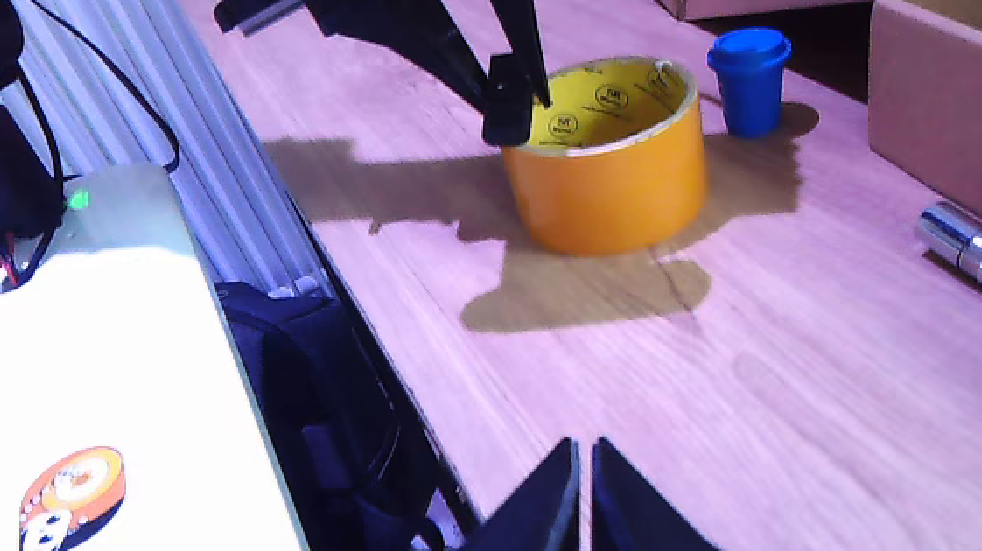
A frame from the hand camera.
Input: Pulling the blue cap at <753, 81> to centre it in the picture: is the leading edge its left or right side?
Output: Left
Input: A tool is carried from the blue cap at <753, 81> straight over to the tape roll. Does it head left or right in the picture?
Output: Left
